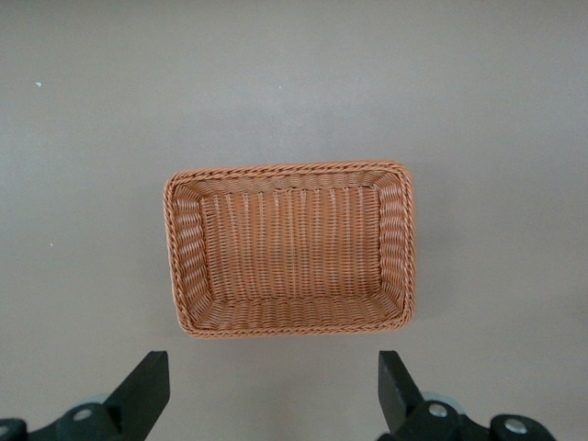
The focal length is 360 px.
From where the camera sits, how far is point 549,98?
1.711 feet

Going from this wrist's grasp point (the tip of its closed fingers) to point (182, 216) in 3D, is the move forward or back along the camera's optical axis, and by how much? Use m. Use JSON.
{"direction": "forward", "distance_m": 0.342}

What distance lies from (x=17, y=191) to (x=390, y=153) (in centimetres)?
57.4

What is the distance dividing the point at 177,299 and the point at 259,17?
418 millimetres

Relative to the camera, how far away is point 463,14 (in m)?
0.51

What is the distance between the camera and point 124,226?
552mm

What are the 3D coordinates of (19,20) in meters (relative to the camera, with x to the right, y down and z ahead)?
(-0.399, -0.294, 0.512)

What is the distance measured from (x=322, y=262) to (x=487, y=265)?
26.1 centimetres

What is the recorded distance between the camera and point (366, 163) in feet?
1.60

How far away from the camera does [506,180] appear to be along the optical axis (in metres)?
0.54

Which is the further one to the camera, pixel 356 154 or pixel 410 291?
pixel 356 154

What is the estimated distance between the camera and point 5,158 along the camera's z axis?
1.769ft

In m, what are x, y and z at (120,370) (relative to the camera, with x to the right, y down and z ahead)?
(-0.290, 0.241, 0.583)

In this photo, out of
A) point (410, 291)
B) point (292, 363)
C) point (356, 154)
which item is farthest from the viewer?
point (292, 363)

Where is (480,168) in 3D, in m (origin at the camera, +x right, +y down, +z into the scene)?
(0.279, -0.085, 0.537)

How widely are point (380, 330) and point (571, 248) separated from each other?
1.101 ft

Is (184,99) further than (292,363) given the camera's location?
No

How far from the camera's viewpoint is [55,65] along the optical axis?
0.52 m

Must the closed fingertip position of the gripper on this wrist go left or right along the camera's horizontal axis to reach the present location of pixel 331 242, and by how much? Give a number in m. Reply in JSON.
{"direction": "right", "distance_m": 0.063}

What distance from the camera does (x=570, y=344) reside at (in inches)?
22.57

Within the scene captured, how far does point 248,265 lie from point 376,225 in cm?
20.7

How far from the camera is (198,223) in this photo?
54.1 centimetres

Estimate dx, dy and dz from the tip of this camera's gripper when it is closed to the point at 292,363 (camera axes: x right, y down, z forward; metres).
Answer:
(0.003, 0.164, 0.413)

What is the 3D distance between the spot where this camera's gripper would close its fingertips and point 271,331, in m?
0.35

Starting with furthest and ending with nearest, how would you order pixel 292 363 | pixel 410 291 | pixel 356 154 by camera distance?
1. pixel 292 363
2. pixel 356 154
3. pixel 410 291

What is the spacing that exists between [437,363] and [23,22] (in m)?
0.82

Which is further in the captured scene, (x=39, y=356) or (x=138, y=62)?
(x=39, y=356)
